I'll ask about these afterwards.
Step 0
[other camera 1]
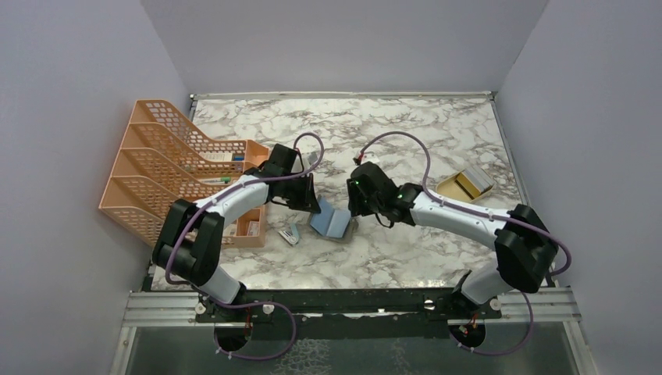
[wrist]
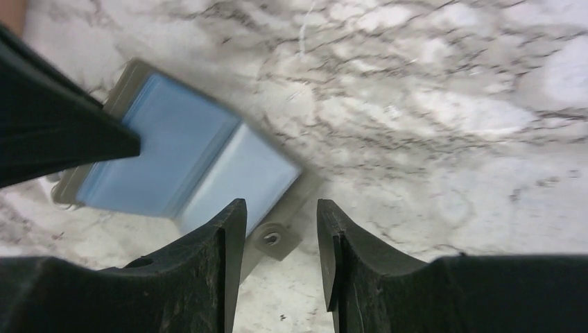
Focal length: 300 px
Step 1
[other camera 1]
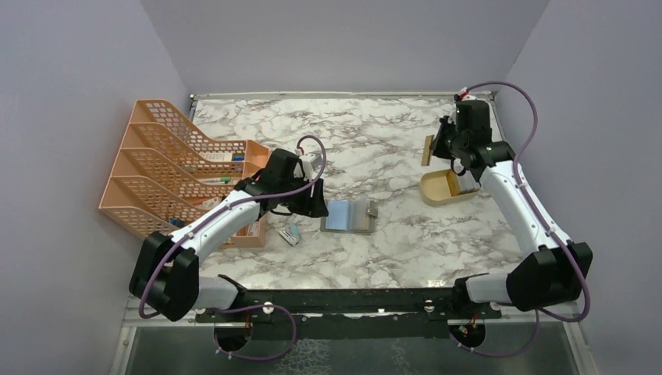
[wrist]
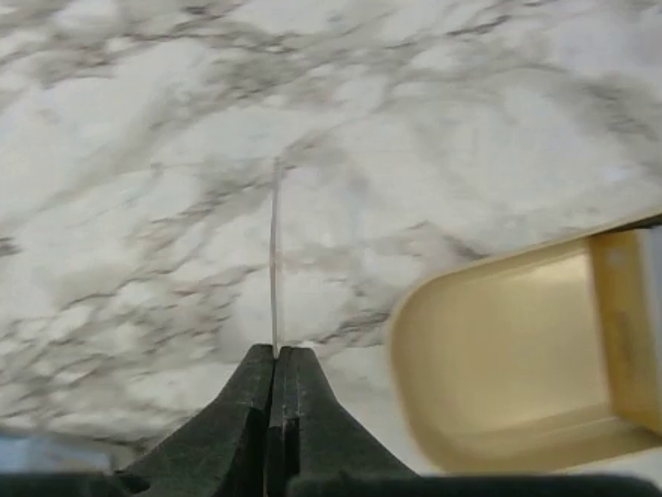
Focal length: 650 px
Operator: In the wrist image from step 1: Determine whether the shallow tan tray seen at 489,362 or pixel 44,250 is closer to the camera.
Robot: Looks like the shallow tan tray seen at 489,362.
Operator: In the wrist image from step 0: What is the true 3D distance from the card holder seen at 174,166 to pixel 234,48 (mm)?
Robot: About 96 millimetres apart.
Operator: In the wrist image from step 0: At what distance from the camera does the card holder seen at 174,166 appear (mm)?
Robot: It's 203 millimetres away.
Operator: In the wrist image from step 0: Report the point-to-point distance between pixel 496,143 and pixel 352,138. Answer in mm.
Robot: Around 94 millimetres.
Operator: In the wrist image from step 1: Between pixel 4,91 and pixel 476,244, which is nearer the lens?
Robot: Going with pixel 476,244.
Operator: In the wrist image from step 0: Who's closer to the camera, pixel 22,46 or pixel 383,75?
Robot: That would be pixel 22,46.
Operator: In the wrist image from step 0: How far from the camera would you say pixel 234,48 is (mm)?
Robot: Looks like 219 millimetres.
